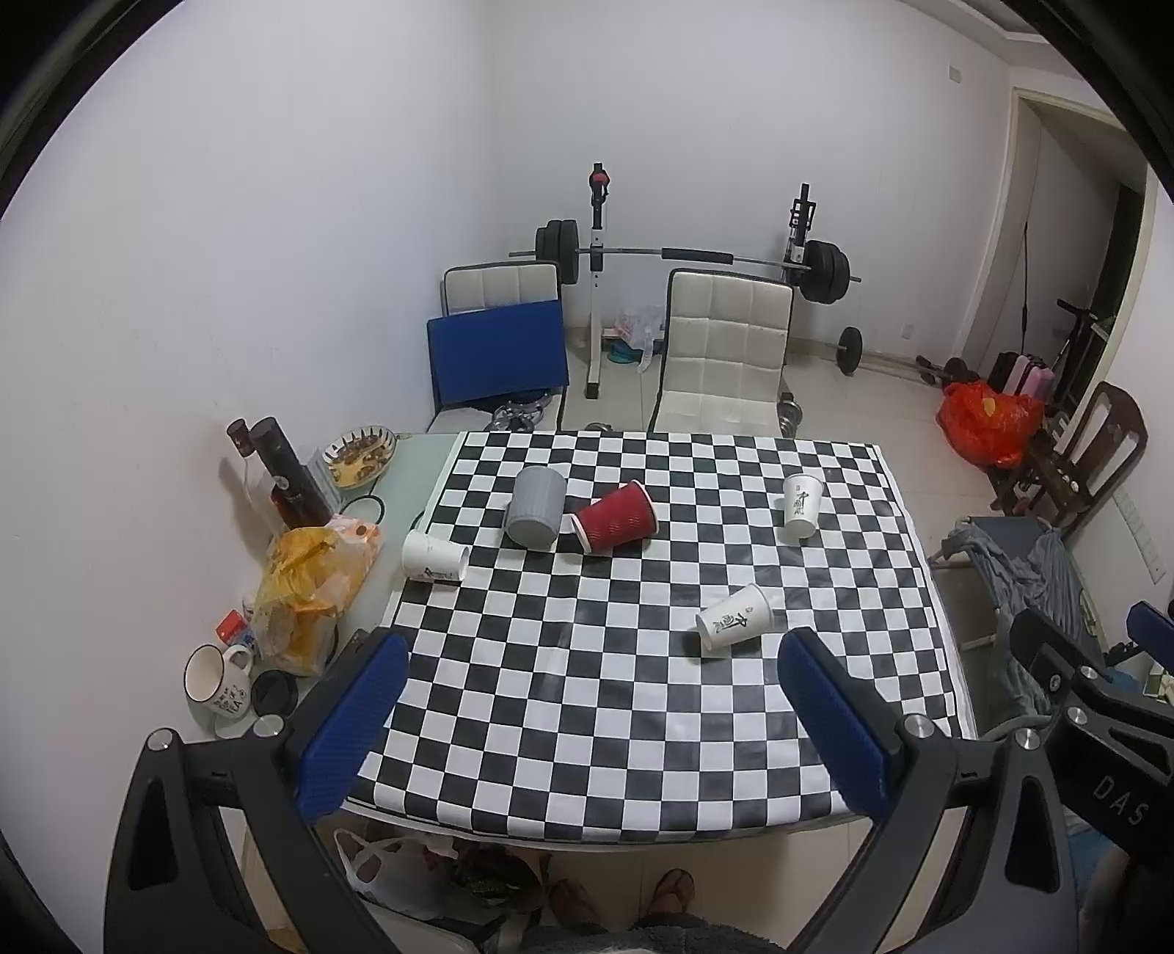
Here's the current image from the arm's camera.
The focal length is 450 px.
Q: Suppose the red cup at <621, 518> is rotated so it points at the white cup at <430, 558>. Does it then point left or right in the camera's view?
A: left
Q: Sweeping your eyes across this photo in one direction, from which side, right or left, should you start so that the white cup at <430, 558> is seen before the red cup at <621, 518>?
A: left
